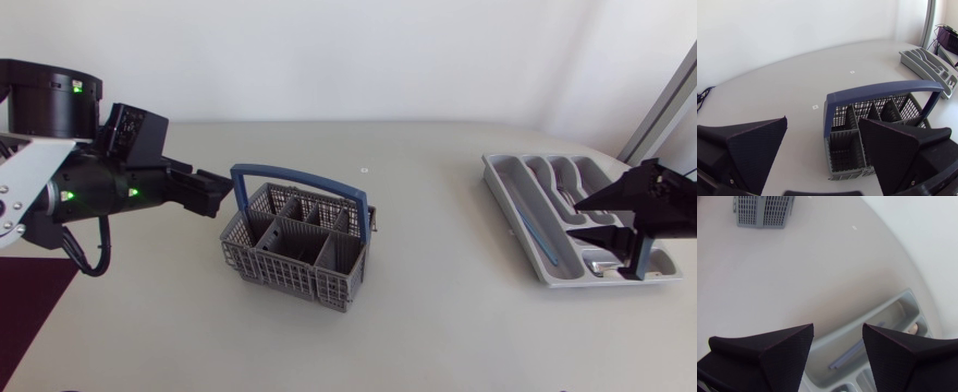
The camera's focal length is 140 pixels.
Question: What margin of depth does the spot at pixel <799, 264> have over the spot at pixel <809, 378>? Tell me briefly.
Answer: 11.6 cm farther.

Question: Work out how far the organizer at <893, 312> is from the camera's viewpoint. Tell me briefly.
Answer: Approximately 36.3 cm.

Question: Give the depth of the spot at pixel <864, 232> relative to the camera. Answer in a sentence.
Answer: It's about 48.3 cm away.

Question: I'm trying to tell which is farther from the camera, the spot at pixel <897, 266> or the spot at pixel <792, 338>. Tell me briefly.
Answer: Looks like the spot at pixel <897, 266>.

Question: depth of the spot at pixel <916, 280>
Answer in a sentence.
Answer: Its depth is about 50.3 cm.

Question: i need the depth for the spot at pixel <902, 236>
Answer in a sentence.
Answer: It's roughly 56.7 cm from the lens.

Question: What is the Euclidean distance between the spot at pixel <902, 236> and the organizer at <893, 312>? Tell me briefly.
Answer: approx 43.8 cm

